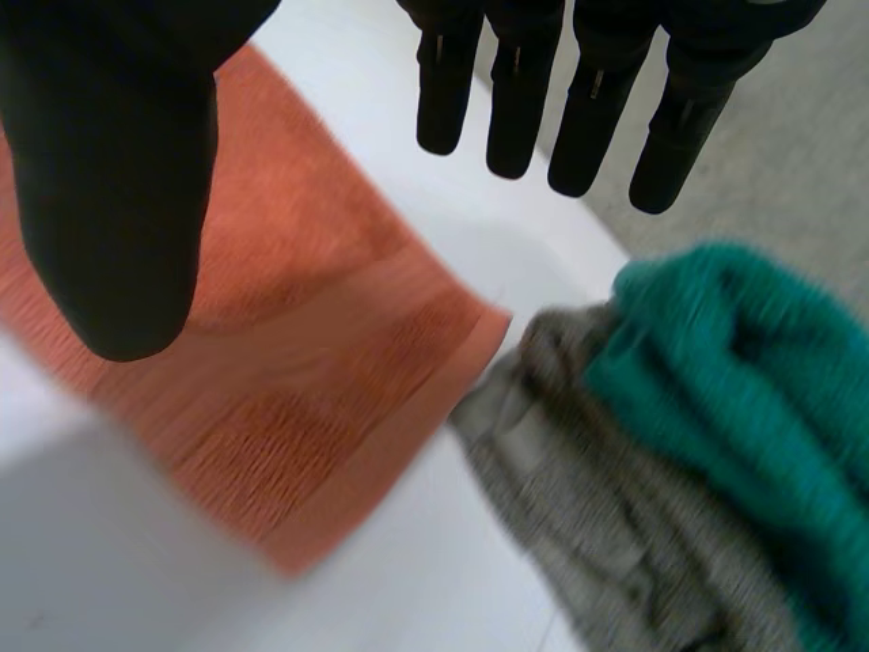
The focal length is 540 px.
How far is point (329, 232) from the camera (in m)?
0.26
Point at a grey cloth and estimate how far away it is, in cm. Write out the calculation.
Location: (653, 567)
Edges: (538, 564), (685, 471)
Apparent size = sqrt((685 - 538)^2 + (564 - 471)^2) = 174 px
Physical size ≈ 7.1 cm
Distance from the camera = focal length * physical size / apparent size = 540 * 7.1 / 174 = 22.0 cm
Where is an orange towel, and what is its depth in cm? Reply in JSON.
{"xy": [330, 345], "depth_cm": 21.7}
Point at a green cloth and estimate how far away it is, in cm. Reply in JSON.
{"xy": [731, 367], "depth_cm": 16.0}
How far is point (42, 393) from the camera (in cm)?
14.7
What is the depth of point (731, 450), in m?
0.17
